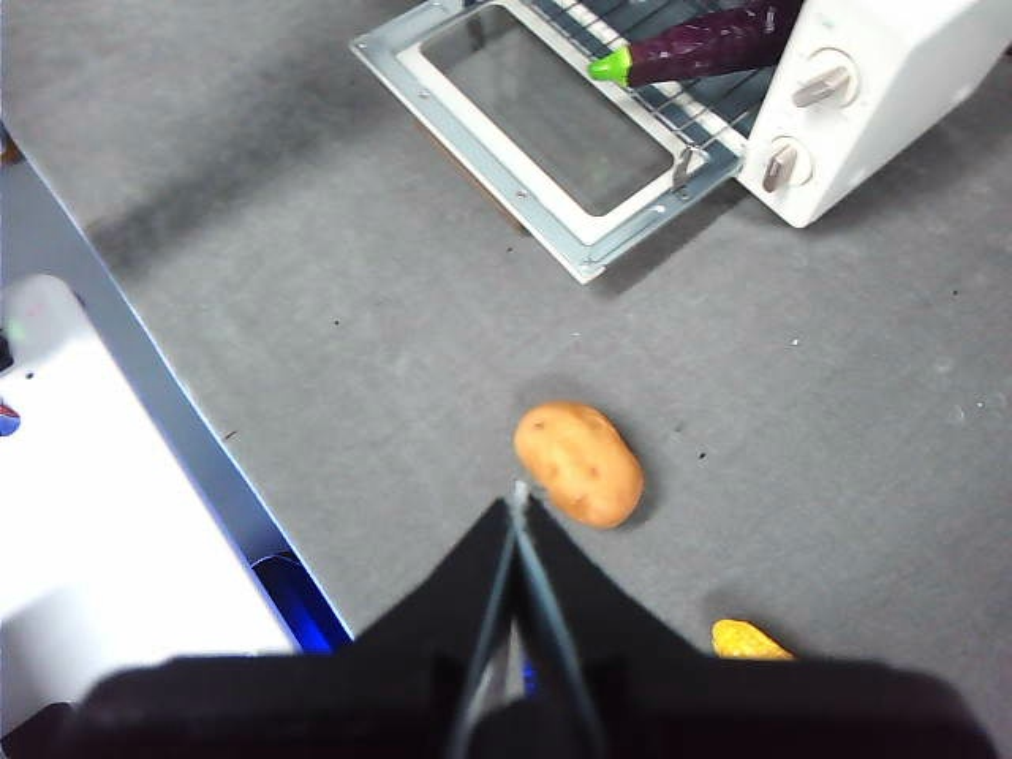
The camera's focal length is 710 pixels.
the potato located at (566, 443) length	88 millimetres
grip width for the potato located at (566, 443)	58 millimetres
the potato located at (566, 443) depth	442 millimetres
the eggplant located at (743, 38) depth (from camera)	485 millimetres
